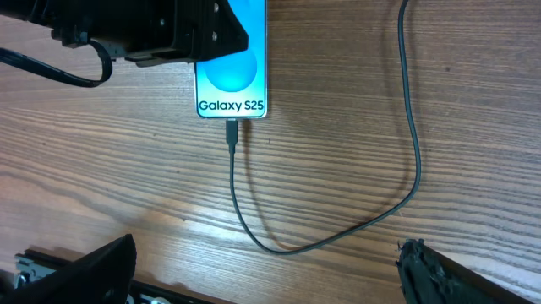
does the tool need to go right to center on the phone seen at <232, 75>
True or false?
False
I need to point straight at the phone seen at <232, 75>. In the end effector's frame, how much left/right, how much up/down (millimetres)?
37 mm to the left, 26 mm up
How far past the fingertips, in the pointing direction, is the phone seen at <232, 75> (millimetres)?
About 207 mm
